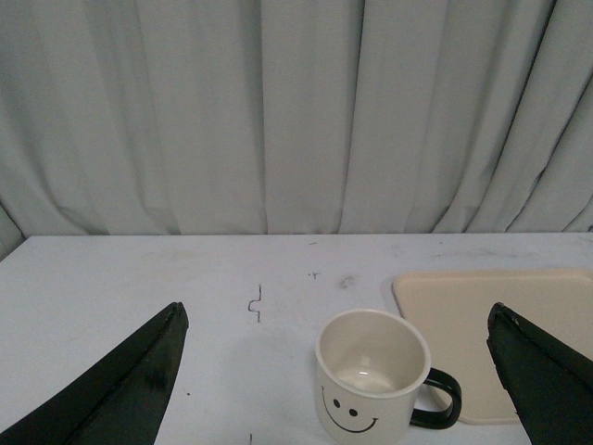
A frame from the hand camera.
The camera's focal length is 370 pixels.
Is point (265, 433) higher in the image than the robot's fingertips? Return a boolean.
False

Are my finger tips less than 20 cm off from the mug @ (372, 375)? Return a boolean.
False

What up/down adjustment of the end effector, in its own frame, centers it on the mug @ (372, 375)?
25.7 cm down

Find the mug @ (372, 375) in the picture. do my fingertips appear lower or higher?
Higher

